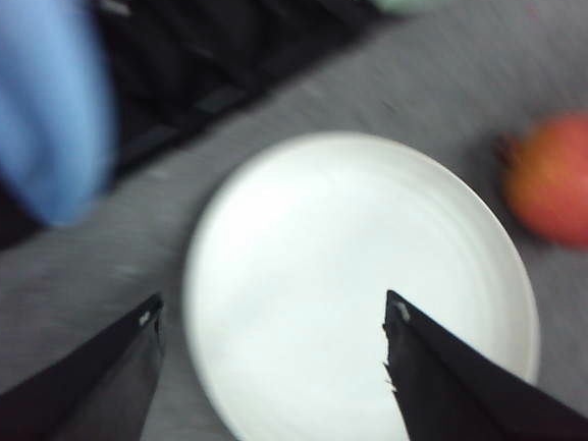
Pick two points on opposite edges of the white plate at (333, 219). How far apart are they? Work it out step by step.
True size ~ 21.5 cm
Edges: (185, 287), (530, 287)
Size in pixels = 530 - 185 = 345 px
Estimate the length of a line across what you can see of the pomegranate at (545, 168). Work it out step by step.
True size ~ 7.3 cm
Edges: (545, 122), (545, 237)
Size in pixels = 237 - 122 = 115 px
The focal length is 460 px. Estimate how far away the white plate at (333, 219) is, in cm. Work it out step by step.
Distance = focal length * true size / size in pixels = 460 * 21.5 / 345 = 28.7 cm
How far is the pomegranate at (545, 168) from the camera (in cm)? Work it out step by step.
Distance = focal length * true size / size in pixels = 460 * 7.3 / 115 = 29.2 cm
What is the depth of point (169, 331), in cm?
27.9
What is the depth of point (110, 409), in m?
0.090
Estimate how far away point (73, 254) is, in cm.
28.5
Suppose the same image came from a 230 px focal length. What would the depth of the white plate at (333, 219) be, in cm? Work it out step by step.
Distance = focal length * true size / size in pixels = 230 * 21.5 / 345 = 14.3 cm
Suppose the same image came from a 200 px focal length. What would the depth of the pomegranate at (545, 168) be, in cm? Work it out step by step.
Distance = focal length * true size / size in pixels = 200 * 7.3 / 115 = 12.7 cm
